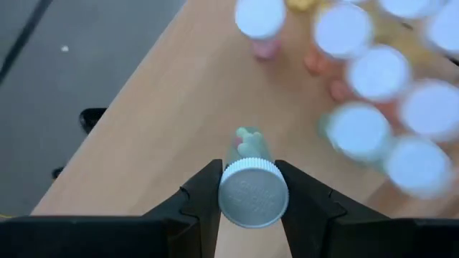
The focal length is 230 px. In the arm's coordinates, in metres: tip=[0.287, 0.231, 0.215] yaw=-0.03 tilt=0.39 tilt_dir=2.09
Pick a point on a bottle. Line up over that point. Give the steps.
Bottle: at (251, 190)
Going straight down, the gripper lands at: (252, 171)
Gap right in the image ~ 0.003 m
Gap up in the image ~ -0.001 m
Image right, in the arm's axes = (cos(yaw), sin(yaw)) = (cos(-0.03), sin(-0.03)) = (1.000, -0.030)
Image up, in the arm's axes = (-sin(yaw), cos(yaw)) = (0.030, 1.000)
Move = gap right * image right + gap up * image up = 0.003 * (1.000, -0.030) + (-0.001) * (0.030, 1.000) = (0.003, -0.001) m
Goal = tip + move = (0.287, 0.231) + (0.003, -0.001) = (0.290, 0.230) m
Length of the move = sqrt(0.003**2 + (-0.001)**2) = 0.003 m
Lined up to begin with (within 0.02 m)? 0.003 < 0.02, so yes
